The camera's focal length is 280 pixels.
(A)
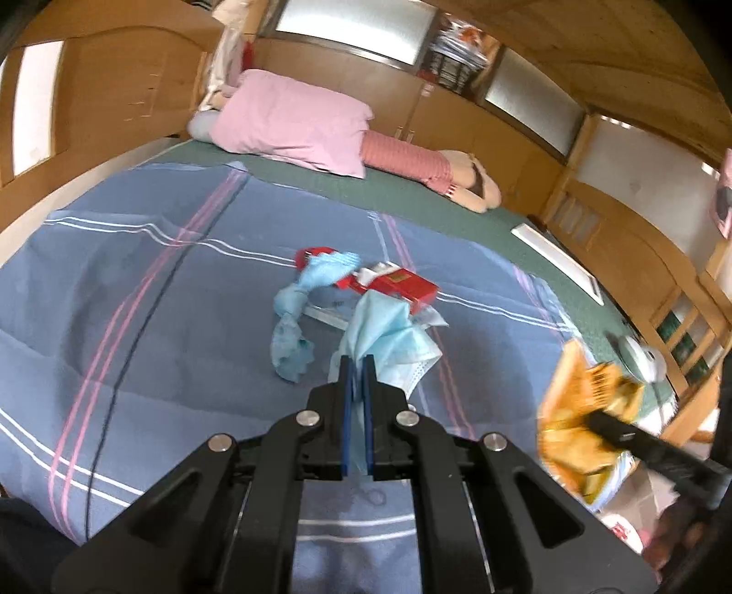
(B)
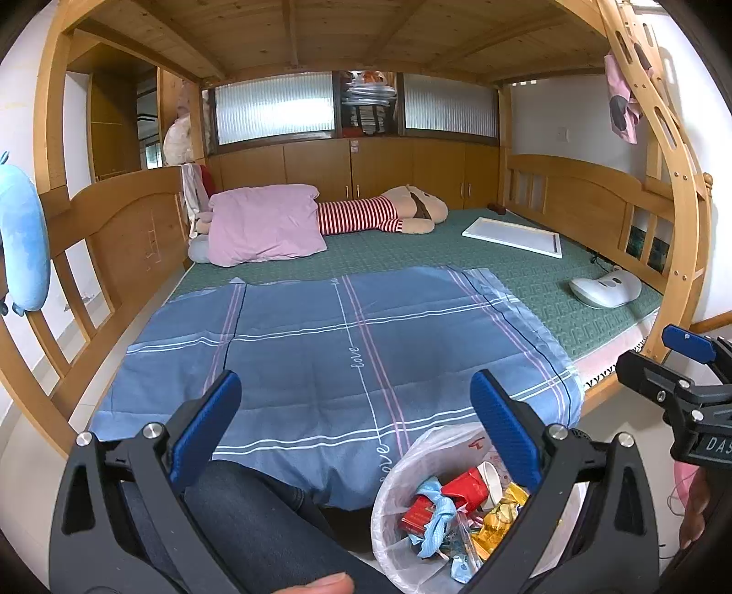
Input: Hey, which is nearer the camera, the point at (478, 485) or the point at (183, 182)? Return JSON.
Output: {"answer": "point at (478, 485)"}
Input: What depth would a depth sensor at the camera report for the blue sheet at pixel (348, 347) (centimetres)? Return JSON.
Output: {"answer_cm": 60.7}
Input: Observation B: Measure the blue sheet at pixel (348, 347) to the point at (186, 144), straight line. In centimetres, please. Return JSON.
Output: {"answer_cm": 148.9}
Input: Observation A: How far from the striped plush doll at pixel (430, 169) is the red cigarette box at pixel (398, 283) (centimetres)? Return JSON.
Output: {"answer_cm": 86.4}
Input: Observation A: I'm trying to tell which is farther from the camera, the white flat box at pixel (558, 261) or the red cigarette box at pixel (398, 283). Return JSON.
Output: {"answer": "white flat box"}
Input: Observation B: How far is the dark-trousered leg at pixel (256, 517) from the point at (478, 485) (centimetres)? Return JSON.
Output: {"answer_cm": 31.7}
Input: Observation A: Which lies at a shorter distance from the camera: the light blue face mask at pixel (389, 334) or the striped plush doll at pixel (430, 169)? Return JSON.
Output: {"answer": "light blue face mask"}
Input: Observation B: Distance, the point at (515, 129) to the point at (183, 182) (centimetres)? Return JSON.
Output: {"answer_cm": 204.8}
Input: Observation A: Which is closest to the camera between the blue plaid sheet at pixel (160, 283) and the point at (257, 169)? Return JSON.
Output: {"answer": "blue plaid sheet at pixel (160, 283)"}
